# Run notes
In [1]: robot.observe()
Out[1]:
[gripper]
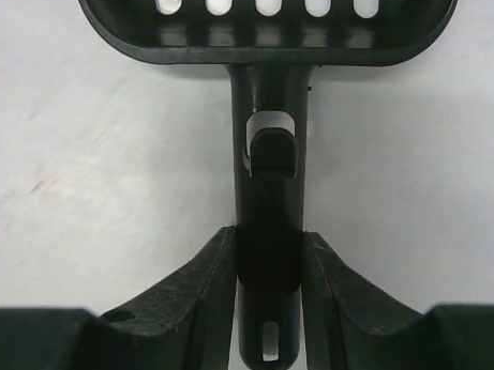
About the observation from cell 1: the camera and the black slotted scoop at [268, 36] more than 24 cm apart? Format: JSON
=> {"value": false}
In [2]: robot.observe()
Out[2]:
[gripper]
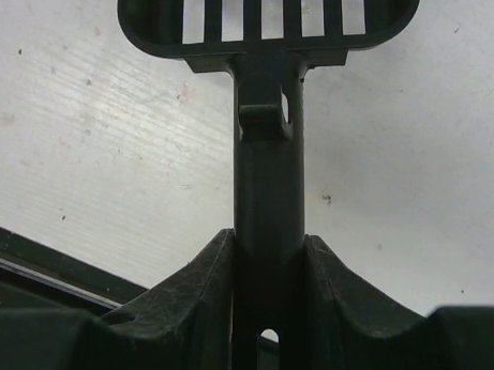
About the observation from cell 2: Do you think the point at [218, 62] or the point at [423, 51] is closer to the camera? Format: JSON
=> {"value": "point at [218, 62]"}
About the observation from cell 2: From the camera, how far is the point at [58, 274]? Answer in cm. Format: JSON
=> {"value_cm": 28.1}
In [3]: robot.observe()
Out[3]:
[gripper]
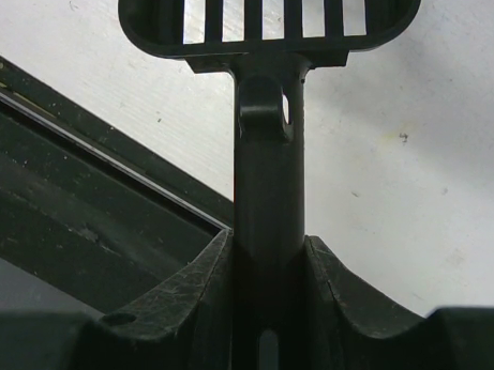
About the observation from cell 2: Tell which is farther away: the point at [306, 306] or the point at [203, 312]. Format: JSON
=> {"value": "point at [306, 306]"}
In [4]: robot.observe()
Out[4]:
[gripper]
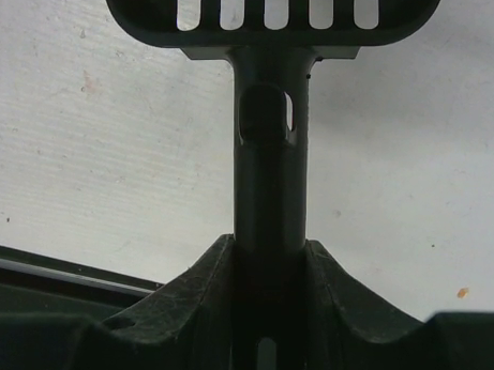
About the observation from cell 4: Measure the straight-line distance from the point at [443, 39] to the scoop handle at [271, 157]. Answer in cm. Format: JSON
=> {"value_cm": 11.7}
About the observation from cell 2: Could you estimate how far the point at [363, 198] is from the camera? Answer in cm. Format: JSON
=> {"value_cm": 24.8}
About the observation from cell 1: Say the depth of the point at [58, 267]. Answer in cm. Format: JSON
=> {"value_cm": 16.0}
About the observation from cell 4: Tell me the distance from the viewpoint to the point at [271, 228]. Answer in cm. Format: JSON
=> {"value_cm": 12.3}
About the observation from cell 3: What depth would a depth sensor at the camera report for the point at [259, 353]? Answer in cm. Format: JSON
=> {"value_cm": 12.1}
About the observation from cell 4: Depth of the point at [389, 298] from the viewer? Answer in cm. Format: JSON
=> {"value_cm": 28.2}
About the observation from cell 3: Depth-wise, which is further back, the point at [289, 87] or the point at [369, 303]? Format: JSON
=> {"value": "point at [289, 87]"}
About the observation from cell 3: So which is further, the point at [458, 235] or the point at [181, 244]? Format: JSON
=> {"value": "point at [181, 244]"}
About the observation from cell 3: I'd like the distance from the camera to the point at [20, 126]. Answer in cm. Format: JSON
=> {"value_cm": 31.6}
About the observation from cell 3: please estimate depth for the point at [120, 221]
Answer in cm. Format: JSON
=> {"value_cm": 33.3}
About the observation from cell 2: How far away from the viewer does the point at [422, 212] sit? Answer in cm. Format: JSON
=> {"value_cm": 24.8}
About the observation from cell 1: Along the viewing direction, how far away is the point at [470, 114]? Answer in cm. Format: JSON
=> {"value_cm": 14.2}
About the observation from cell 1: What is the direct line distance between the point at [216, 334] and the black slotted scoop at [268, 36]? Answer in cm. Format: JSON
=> {"value_cm": 8.3}
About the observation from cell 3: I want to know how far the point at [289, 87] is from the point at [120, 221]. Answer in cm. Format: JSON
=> {"value_cm": 23.6}
